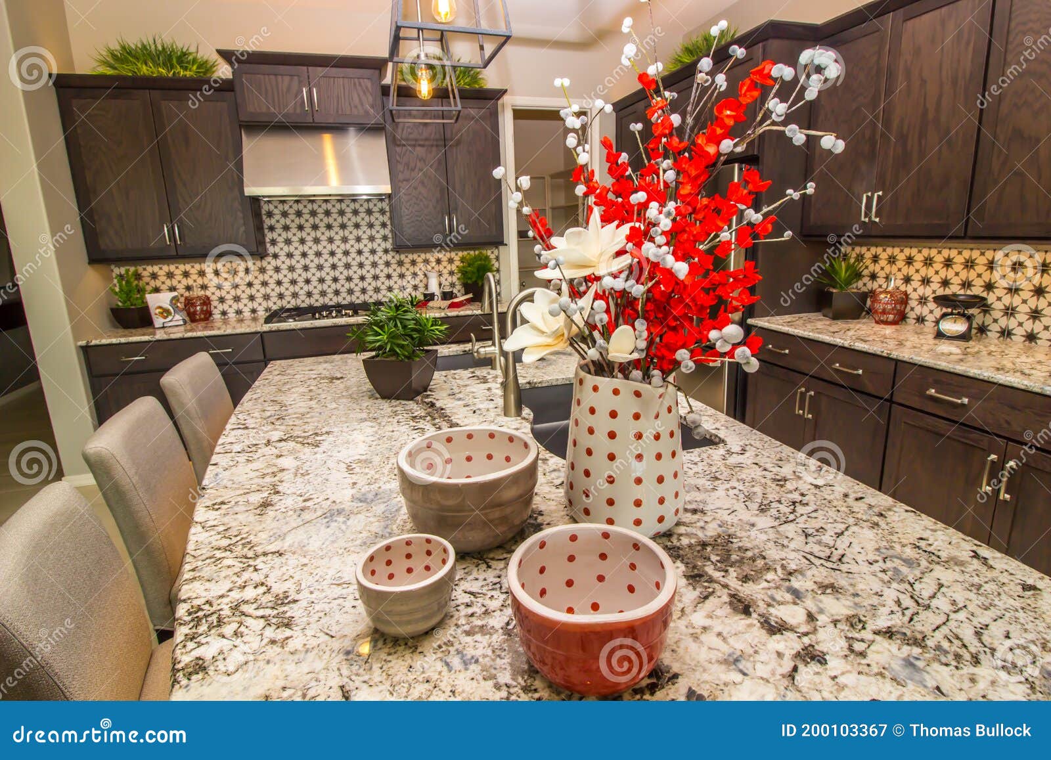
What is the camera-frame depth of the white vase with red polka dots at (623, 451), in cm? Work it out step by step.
Edge pixels: (626, 379), (627, 529)
Physical size across the view ≈ 23.5 cm
Apparent size = √((627 − 626)² + (529 − 379)²) = 150 px
Focal length ≈ 550 px
Distance from the camera = focal length × physical size ÷ apparent size = 550 × 23.5 ÷ 150 = 86.2 cm
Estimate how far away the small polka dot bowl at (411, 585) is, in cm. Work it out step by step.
Edge pixels: (405, 534), (405, 637)
Physical size across the view ≈ 13.2 cm
Apparent size = 637 − 534 = 103 px
Distance from the camera = focal length × physical size ÷ apparent size = 550 × 13.2 ÷ 103 = 70.5 cm
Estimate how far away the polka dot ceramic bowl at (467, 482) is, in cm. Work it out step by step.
Edge pixels: (398, 480), (538, 480)
Physical size across the view ≈ 21.6 cm
Apparent size = 538 − 398 = 140 px
Distance from the camera = focal length × physical size ÷ apparent size = 550 × 21.6 ÷ 140 = 84.9 cm
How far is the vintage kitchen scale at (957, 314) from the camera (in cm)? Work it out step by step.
Edge pixels: (933, 301), (987, 301)
Physical size across the view ≈ 23.4 cm
Apparent size = 987 − 933 = 54 px
Distance from the camera = focal length × physical size ÷ apparent size = 550 × 23.4 ÷ 54 = 238.3 cm
